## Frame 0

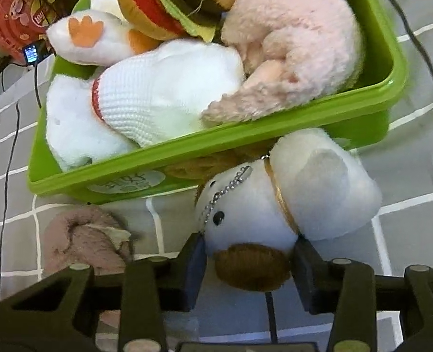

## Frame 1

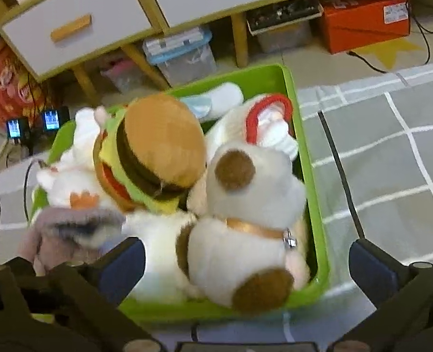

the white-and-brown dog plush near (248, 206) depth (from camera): 172 millimeters
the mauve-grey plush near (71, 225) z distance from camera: 208 millimeters
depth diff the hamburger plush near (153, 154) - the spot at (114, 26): -549 millimeters
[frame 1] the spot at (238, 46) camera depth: 867 millimeters
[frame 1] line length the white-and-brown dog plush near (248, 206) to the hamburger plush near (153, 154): 81 millimeters
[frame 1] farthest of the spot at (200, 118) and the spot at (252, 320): the spot at (200, 118)
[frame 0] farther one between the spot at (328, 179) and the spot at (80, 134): the spot at (80, 134)
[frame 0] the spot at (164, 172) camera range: 218 millimeters
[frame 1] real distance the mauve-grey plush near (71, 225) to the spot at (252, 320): 143 millimeters
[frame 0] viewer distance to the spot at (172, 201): 244 millimeters
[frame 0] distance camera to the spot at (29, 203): 325 millimeters
